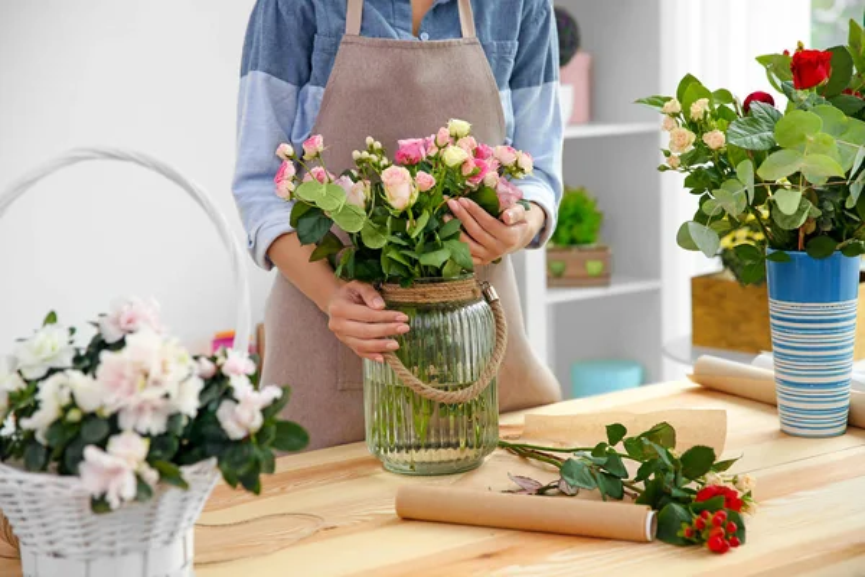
what is distance of the surface at (825, 303) to the camera
=> The distance between the lens and the surface at (825, 303) is 2.66 m.
Say how far the surface at (825, 303) is from the blue planter @ (813, 341).
=> The estimated distance from the blue planter @ (813, 341) to the surface at (825, 303) is 0.06 m.
What's the depth of the blue planter in this frame?
=> The blue planter appears at a camera distance of 2.68 m.
Could you estimate how far the bouquet of roses @ (400, 204) is from the camera?
=> The distance from the camera to the bouquet of roses @ (400, 204) is 2.42 m.
Guess how far the brown kraft paper roll @ (526, 512) is from the lens.
=> From the look of it, the brown kraft paper roll @ (526, 512) is 2.34 m from the camera.
I'd like the distance from the camera to the ribbed glass jar.
=> Along the camera's viewing axis, the ribbed glass jar is 2.53 m out.
I need the actual distance from the ribbed glass jar @ (444, 368) to the brown kraft paper roll @ (526, 512), not the on-screen one.
=> As the crow flies, the ribbed glass jar @ (444, 368) to the brown kraft paper roll @ (526, 512) is 0.28 m.
